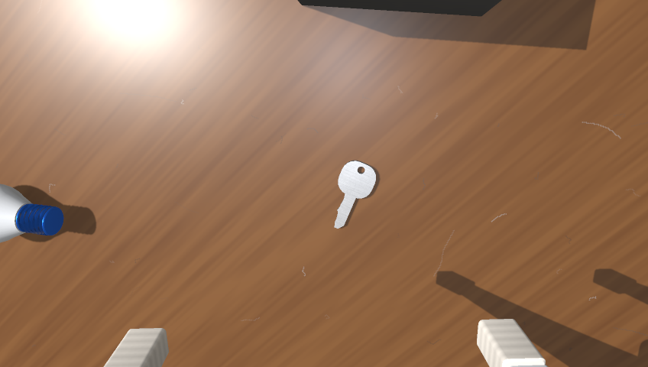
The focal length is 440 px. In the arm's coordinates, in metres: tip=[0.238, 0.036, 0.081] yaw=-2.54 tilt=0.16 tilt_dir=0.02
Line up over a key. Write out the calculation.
Key: at (354, 187)
Spot straight below the gripper: (354, 203)
Gap right in the image ~ 0.000 m
Gap up in the image ~ 0.009 m
Image right, in the arm's axes = (cos(yaw), sin(yaw)) = (cos(-2.54), sin(-2.54)) = (-0.824, -0.566)
Image up, in the arm's axes = (-sin(yaw), cos(yaw)) = (0.566, -0.824)
Move = gap right * image right + gap up * image up = 0.000 * (-0.824, -0.566) + 0.009 * (0.566, -0.824) = (0.005, -0.007) m
Goal = tip + move = (0.238, 0.036) + (0.005, -0.007) = (0.243, 0.029) m
Length of the move = sqrt(0.005**2 + (-0.007)**2) = 0.009 m
Lined up before the move (within 0.02 m)? 0.009 < 0.02, so yes
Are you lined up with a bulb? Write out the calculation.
Bulb: at (26, 215)
Spot straight below the gripper: (354, 203)
Gap right in the image ~ -0.181 m
Gap up in the image ~ -0.003 m
Image right, in the arm's axes = (cos(yaw), sin(yaw)) = (cos(-2.54), sin(-2.54)) = (-0.824, -0.566)
Image up, in the arm's axes = (-sin(yaw), cos(yaw)) = (0.566, -0.824)
Move = gap right * image right + gap up * image up = -0.181 * (-0.824, -0.566) + (-0.003) * (0.566, -0.824) = (0.147, 0.105) m
Goal = tip + move = (0.238, 0.036) + (0.147, 0.105) = (0.385, 0.141) m
Length of the move = sqrt(0.147**2 + 0.105**2) = 0.181 m
Lined up (within 0.02 m)? 0.181 >= 0.02, so no
